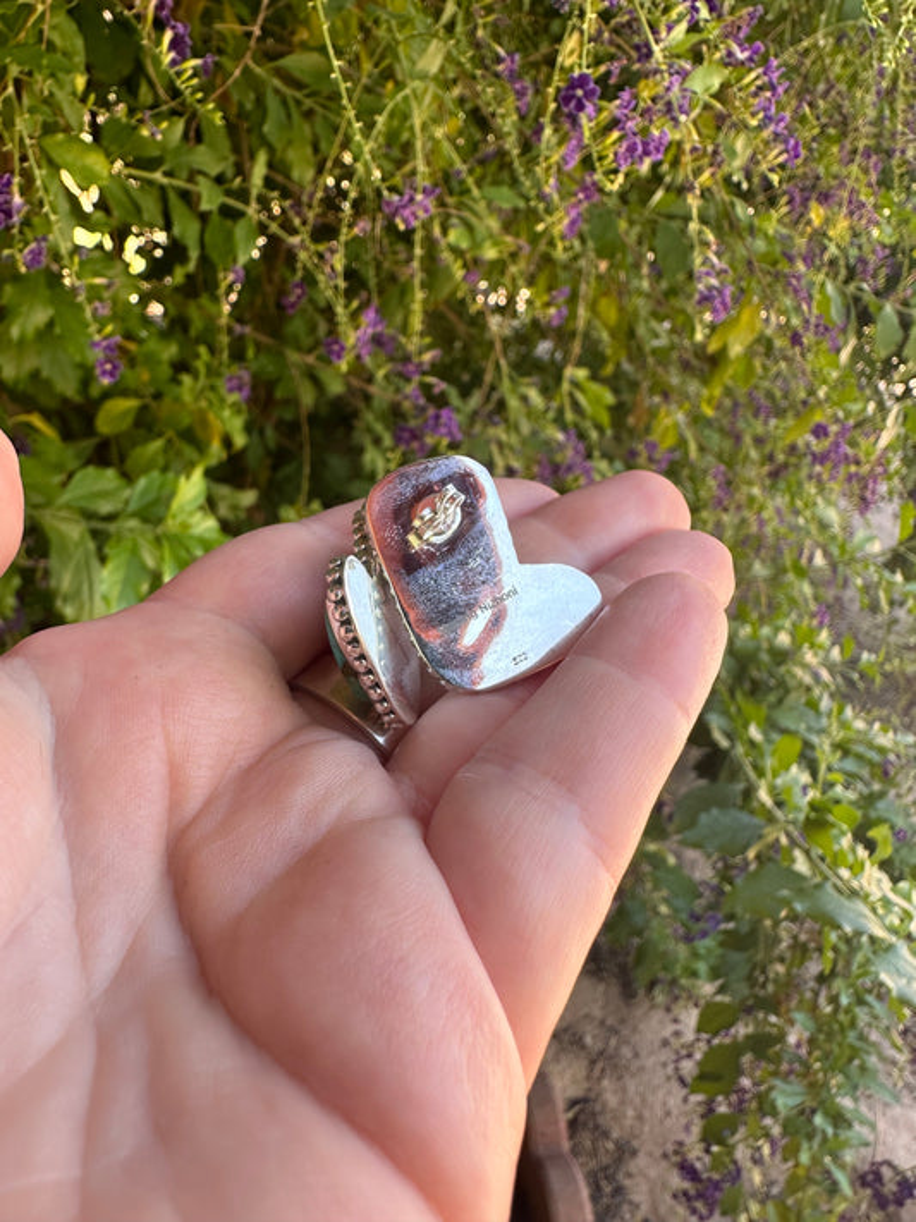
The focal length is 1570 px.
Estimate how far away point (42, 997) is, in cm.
13.7
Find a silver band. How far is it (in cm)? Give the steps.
Pixel: (348, 702)
Endpoints: (308, 667), (397, 743)
Apparent span = √((397 − 308)² + (743 − 667)²) = 117 px
Real span ≈ 1.3 cm
Depth = focal length × real span ÷ apparent span = 1570 × 1.3 ÷ 117 = 17.4 cm
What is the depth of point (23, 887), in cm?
14.2
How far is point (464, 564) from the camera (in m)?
0.179
